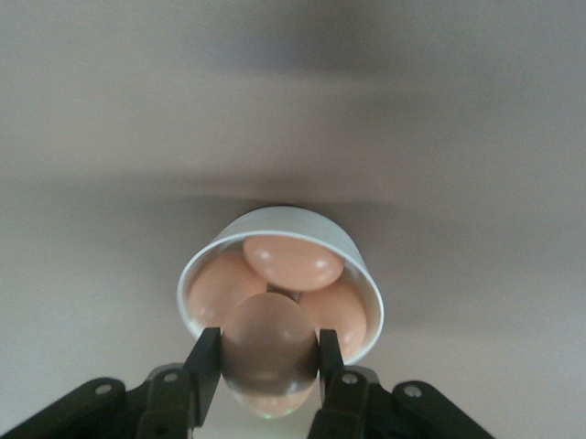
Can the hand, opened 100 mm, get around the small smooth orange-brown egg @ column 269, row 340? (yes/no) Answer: yes
